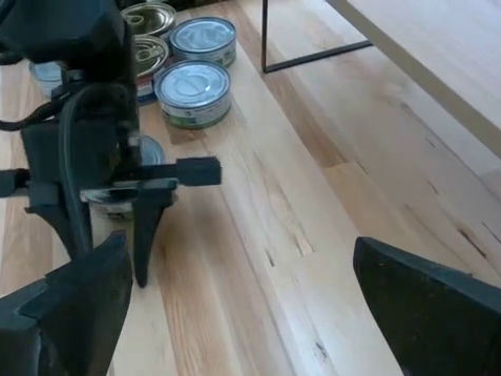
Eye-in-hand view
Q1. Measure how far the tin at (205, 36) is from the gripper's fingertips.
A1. roughly 0.396 m

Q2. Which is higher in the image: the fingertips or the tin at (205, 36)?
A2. the tin at (205, 36)

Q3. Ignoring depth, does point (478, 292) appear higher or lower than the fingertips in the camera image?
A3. lower

